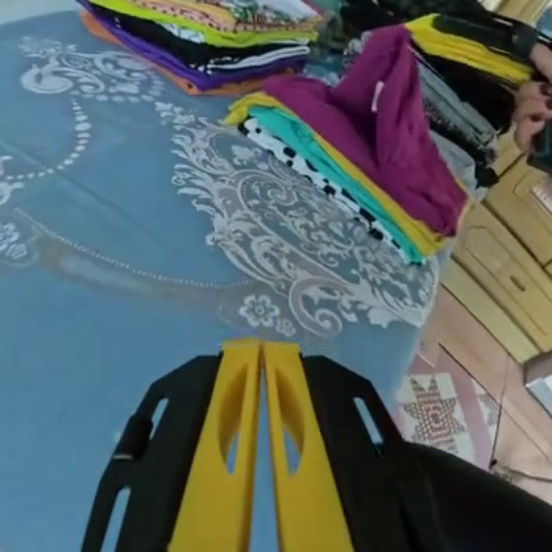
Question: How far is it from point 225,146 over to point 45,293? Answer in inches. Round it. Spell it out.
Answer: Twenty inches.

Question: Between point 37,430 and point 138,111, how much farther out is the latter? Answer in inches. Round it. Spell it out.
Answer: Eighteen inches.

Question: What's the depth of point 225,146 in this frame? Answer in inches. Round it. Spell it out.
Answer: Thirty-two inches.

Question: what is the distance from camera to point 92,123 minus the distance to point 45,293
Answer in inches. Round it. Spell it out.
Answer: Eleven inches.

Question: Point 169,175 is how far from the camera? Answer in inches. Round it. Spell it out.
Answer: Twenty-six inches.

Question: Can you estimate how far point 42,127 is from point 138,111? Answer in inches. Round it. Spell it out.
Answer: Nine inches.

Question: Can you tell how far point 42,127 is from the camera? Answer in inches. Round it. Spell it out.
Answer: Twenty-five inches.

